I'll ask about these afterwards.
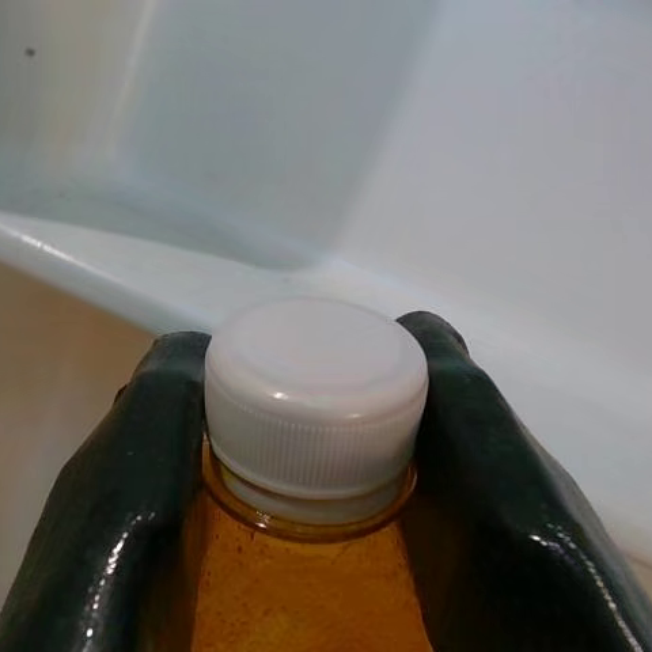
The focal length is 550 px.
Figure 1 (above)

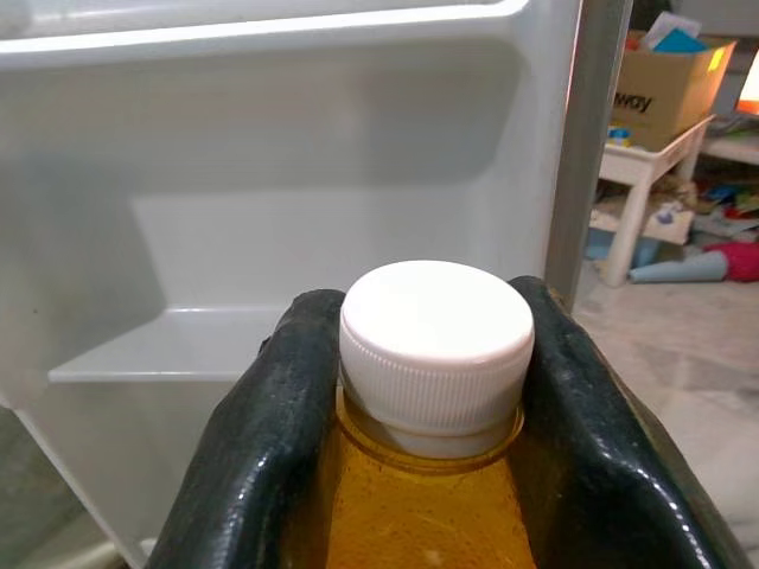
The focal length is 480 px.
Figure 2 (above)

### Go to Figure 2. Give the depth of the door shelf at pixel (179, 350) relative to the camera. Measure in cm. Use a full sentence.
Looking through the camera, the door shelf at pixel (179, 350) is about 33.4 centimeters away.

